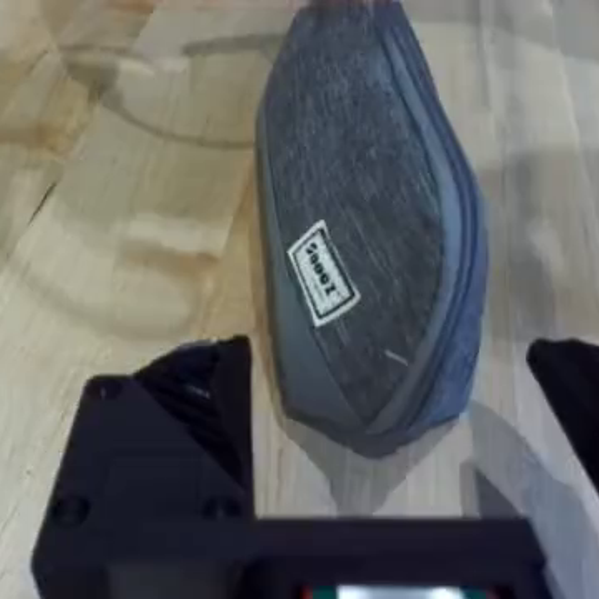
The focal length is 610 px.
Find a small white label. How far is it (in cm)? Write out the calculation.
Position in the image: (331, 297)
Opposite edges: (300, 283), (339, 264)
Size in pixels = √((339 − 300)² + (283 − 264)²) = 43 px
Physical size ≈ 1.6 cm
Distance from the camera = focal length × physical size ÷ size in pixels = 610 × 1.6 ÷ 43 = 22.7 cm
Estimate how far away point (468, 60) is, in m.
0.411
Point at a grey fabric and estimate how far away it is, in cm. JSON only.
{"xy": [361, 163], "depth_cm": 20.5}
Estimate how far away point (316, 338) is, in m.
0.213
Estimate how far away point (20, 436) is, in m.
0.219
